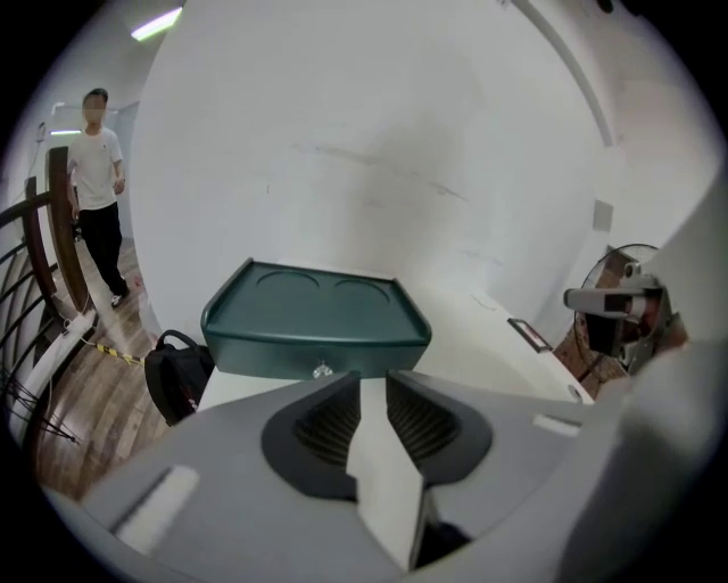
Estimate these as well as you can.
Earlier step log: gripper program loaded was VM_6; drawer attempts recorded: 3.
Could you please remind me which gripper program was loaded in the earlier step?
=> VM_6
From where this photo was taken, how far away is the small knob at (323, 370)? Use cm.
=> 17.1
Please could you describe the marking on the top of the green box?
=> Two circular outlines
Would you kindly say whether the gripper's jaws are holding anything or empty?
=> Empty
Is pixel (464, 339) farther from the camera than pixel (220, 282), or is it the other way around?
=> pixel (220, 282)
How far is pixel (283, 153) away from the small knob at (323, 370)? Use cm.
=> 45.5
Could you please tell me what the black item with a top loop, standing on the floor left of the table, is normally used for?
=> Carrying belongings
